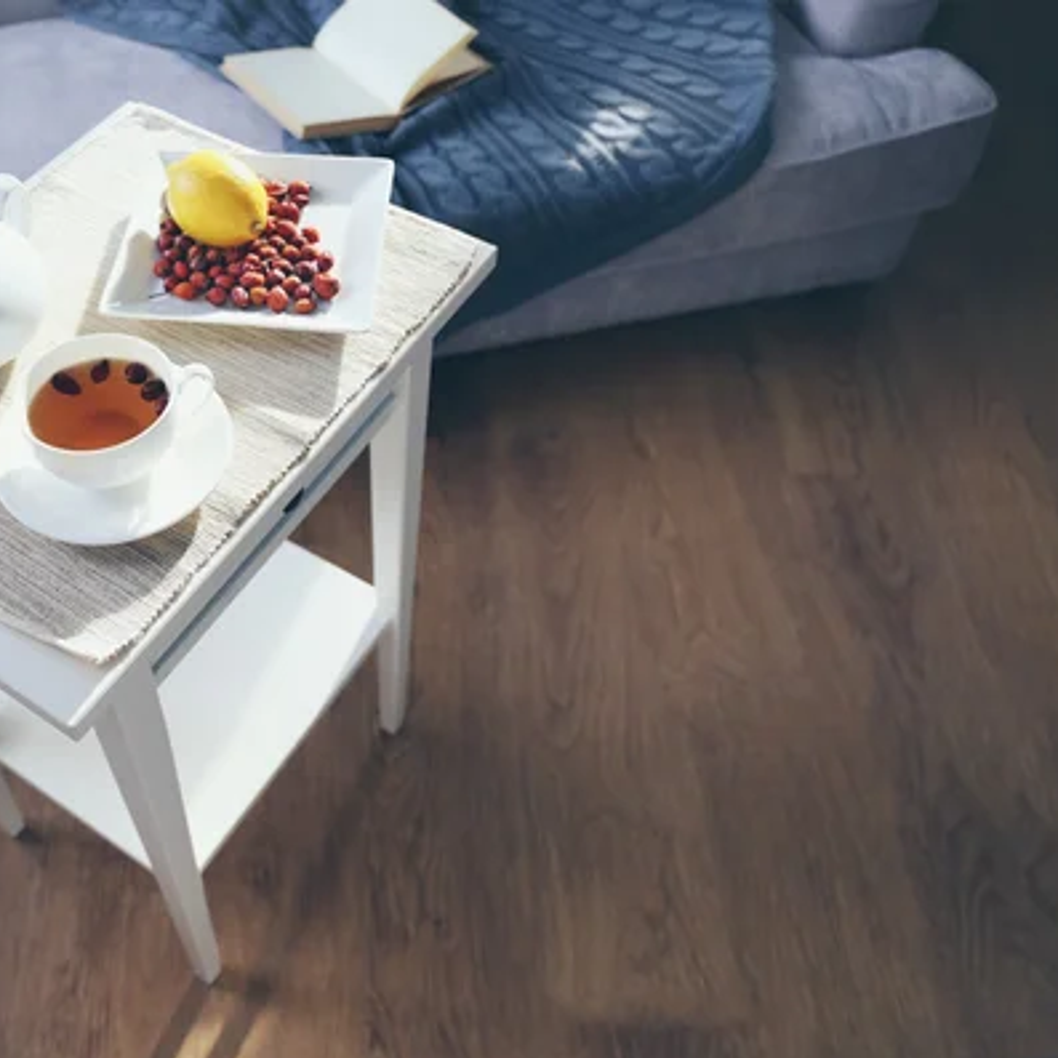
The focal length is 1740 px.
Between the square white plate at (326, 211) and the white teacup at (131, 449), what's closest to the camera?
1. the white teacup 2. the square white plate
1
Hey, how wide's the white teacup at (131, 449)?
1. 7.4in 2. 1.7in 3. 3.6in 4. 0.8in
3
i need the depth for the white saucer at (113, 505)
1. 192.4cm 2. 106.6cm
2
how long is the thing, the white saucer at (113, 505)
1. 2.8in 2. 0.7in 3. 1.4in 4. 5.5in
4
